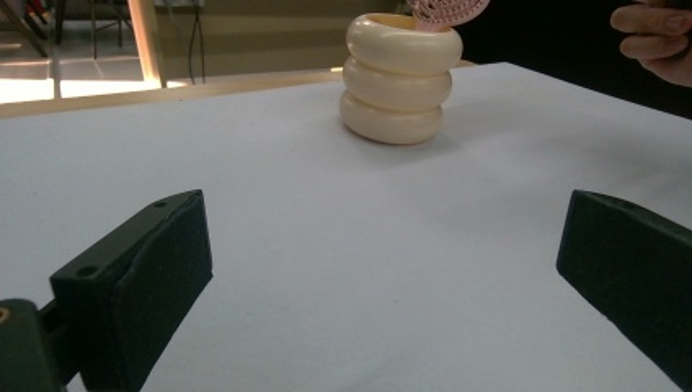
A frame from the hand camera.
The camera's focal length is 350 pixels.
pixel of the cream ribbed cup:
395,79
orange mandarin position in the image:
not found
